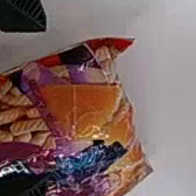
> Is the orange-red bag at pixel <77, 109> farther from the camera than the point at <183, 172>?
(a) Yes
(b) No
b
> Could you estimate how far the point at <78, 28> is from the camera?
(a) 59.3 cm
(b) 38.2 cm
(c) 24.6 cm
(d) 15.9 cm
c
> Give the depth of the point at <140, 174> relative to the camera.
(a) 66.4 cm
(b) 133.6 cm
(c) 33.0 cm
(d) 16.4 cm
c
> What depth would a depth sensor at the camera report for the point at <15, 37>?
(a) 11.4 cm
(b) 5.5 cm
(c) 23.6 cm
c
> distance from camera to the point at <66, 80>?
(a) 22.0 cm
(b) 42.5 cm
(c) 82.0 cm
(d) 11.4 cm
a
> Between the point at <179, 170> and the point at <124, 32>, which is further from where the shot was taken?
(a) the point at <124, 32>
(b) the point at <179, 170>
b
